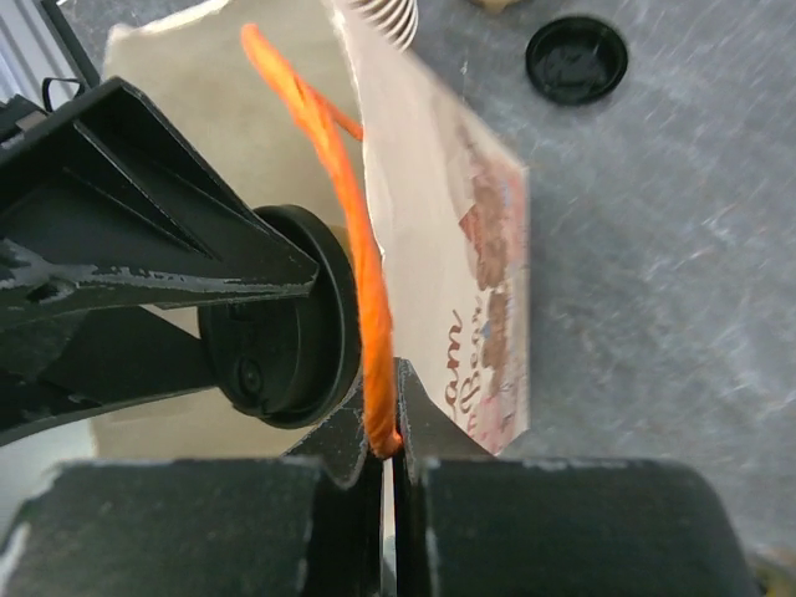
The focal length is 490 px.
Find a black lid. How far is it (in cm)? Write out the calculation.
Pixel: (576, 56)
Opposite edges: (526, 60), (627, 60)
Span in the image = 627 - 526 = 101 px
True span ≈ 8.8 cm
Depth = focal length · true span / span in the image = 490 · 8.8 / 101 = 42.7 cm
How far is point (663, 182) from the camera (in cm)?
43.2
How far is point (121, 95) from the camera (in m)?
0.131
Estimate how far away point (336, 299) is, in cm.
16.6
